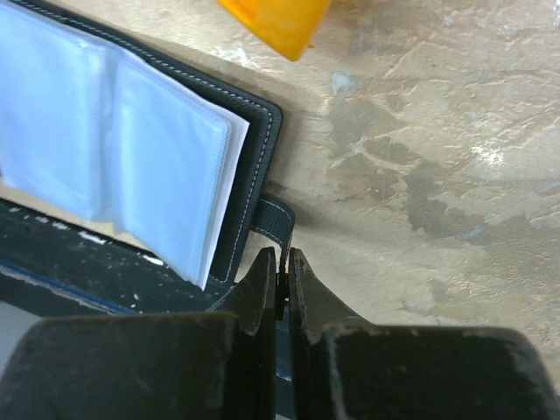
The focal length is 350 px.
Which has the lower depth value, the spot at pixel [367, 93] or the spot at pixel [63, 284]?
spot at pixel [367, 93]

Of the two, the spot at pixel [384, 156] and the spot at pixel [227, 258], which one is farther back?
spot at pixel [227, 258]

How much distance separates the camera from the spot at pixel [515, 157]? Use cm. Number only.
12.3

